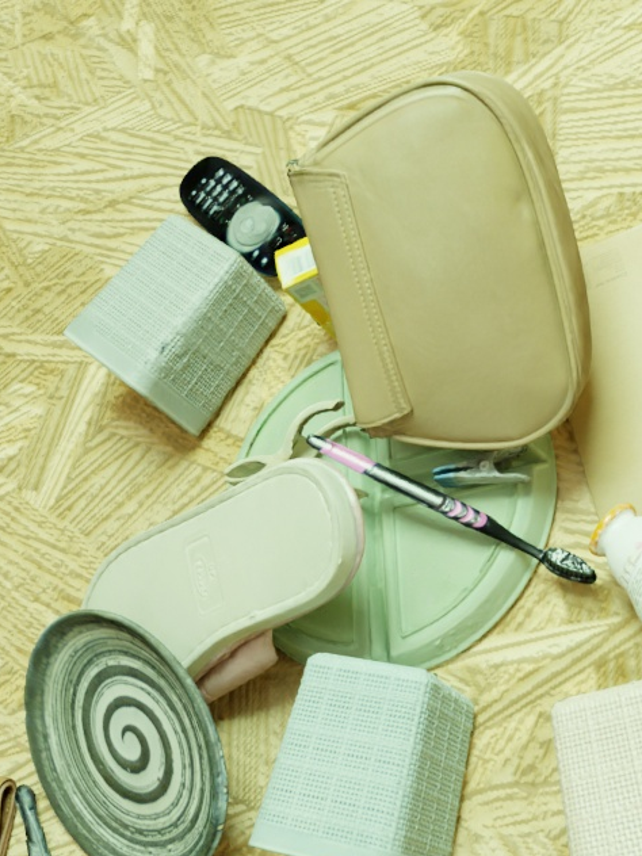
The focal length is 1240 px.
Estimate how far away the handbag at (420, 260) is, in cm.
70.0
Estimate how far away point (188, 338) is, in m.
0.810
